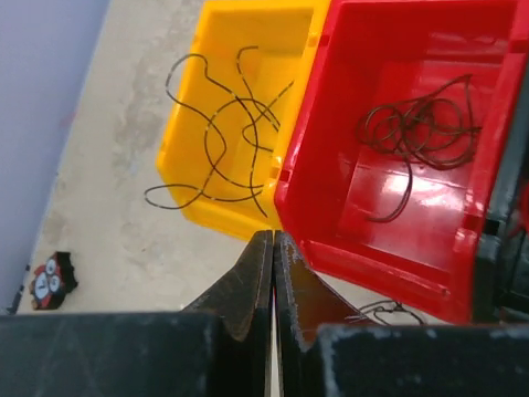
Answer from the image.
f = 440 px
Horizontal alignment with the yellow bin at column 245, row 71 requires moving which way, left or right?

left

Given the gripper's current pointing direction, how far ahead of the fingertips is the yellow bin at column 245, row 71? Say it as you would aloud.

twenty-five centimetres

